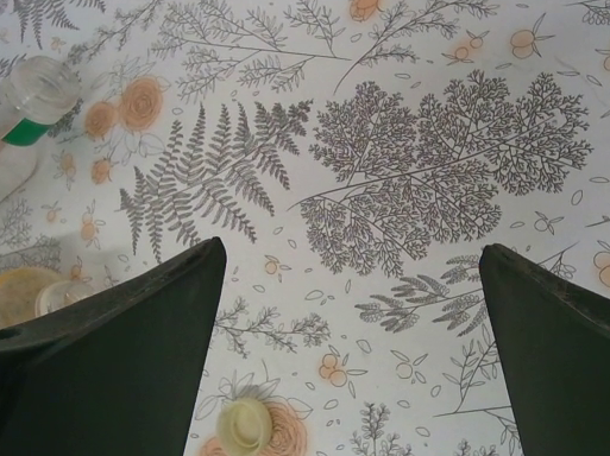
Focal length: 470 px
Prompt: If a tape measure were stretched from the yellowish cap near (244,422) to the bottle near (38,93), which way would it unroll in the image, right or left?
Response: left

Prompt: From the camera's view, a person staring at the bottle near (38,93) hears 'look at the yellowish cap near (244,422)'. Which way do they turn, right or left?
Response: right

